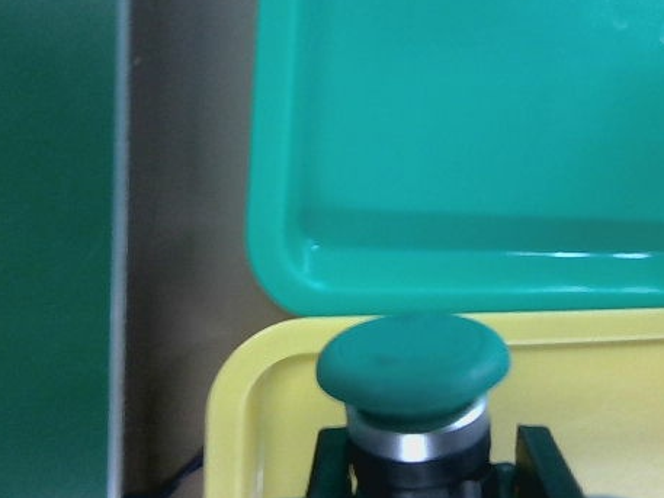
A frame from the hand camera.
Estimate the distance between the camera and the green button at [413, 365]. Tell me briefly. Approximately 0.142 meters.
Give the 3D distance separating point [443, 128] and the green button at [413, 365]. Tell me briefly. Around 0.168 meters.
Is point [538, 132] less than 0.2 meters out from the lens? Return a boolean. False
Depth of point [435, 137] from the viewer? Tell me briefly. It's roughly 0.288 meters from the lens.
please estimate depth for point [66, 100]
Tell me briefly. That's 0.195 meters.
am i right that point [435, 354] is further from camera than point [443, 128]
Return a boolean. False
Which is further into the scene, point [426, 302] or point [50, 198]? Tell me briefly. Point [426, 302] is further away.
